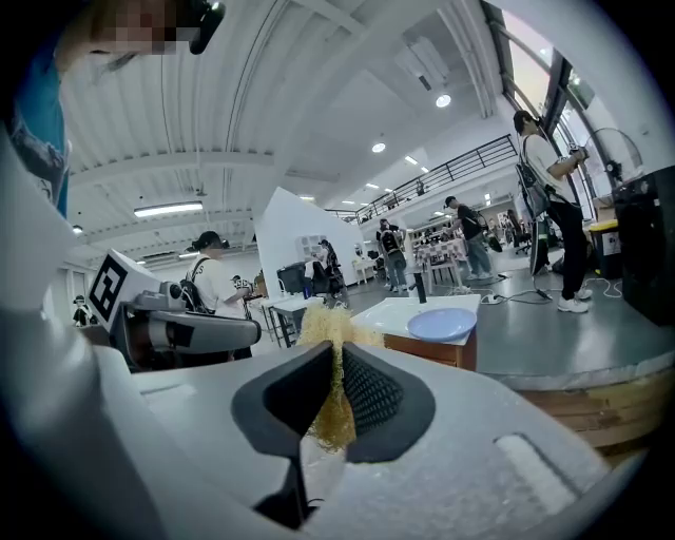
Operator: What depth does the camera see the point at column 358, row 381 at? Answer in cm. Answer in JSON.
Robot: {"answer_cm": 8.2}
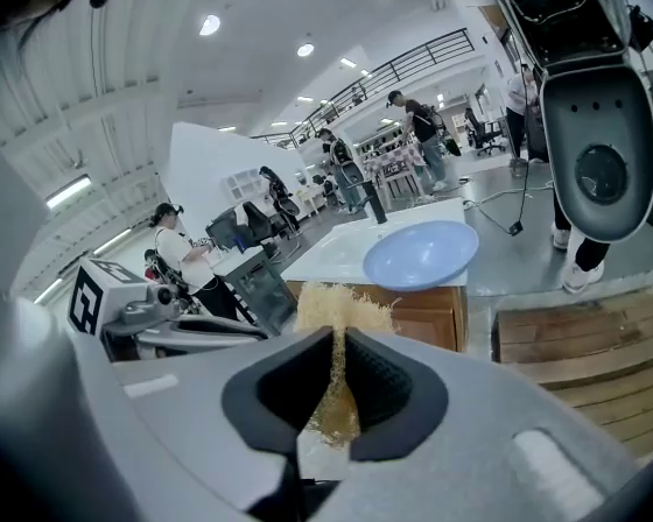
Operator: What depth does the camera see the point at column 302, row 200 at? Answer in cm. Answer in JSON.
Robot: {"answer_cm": 463.9}
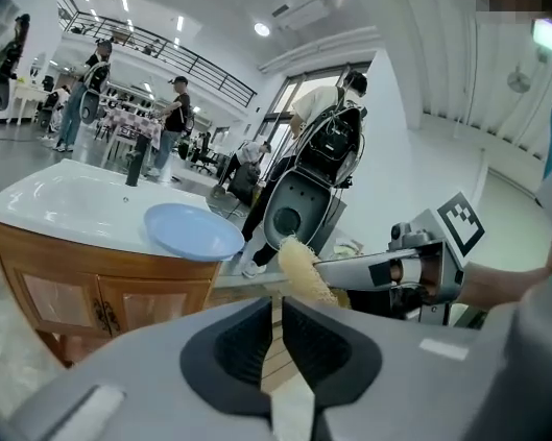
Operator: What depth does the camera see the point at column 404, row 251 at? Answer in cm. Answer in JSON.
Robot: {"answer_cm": 12.1}
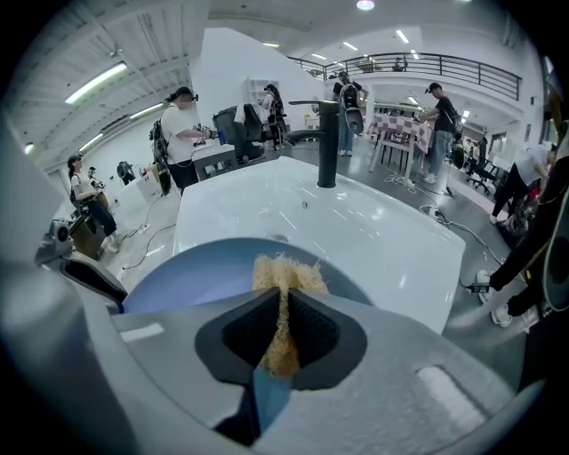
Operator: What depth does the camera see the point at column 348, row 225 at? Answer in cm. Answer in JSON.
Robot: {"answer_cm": 21.6}
